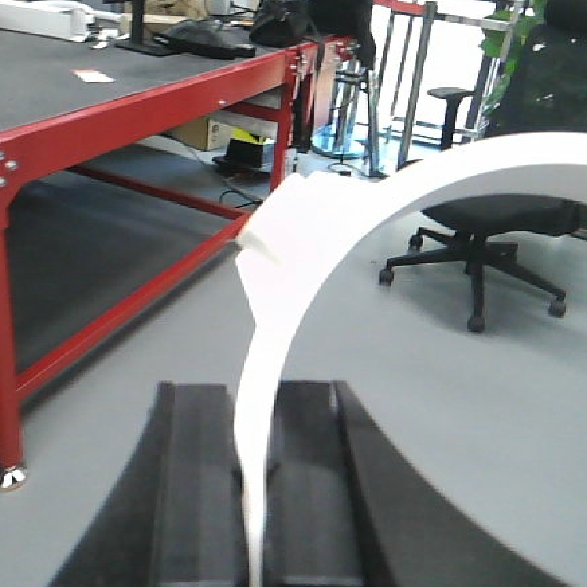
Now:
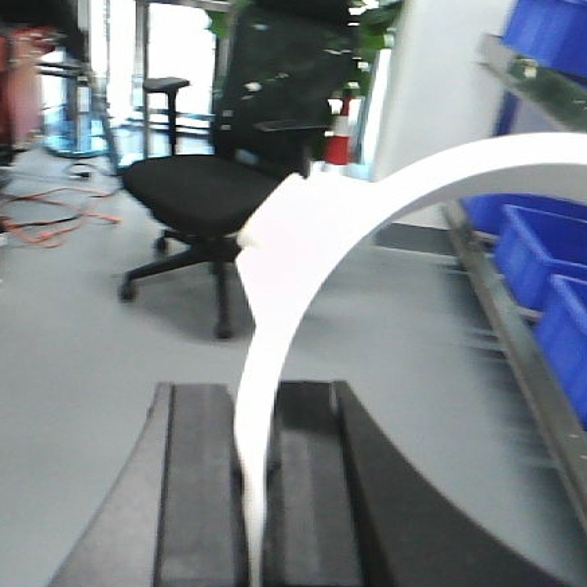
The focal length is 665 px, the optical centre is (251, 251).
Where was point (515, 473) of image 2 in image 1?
out of view
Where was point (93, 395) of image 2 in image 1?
[351, 353]
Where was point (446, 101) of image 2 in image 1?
out of view
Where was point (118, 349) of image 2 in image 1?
[374, 321]
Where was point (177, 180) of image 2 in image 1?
hidden
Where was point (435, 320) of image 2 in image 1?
out of view
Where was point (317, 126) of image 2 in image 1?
out of view
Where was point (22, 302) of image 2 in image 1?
hidden
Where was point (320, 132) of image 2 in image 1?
out of view
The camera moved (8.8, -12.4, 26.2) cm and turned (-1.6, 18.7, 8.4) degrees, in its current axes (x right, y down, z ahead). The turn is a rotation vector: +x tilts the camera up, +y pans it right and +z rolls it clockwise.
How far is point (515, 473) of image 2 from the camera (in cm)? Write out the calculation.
In image 1: out of view, so can't triangulate
Estimated depth ≈ 162.1 cm
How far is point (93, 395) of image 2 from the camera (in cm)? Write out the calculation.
In image 1: (351, 353)
Lens distortion: small
With the camera's turn undone = (351, 353) rotated by (1.6, -18.7, -8.4) degrees = (145, 334)
Parallax in y = 334 - 395 = -61 px
Pixels from centre = 334 - 251 = 83 px
Depth = (focal length × move down - pixels from centre × move ahead) / parallax = (665 × (-12.4) - 83 × 26.2) / (-61) = (-8246 - 2174.6) / (-61) = -10420.6 / (-61) = 170.8 cm
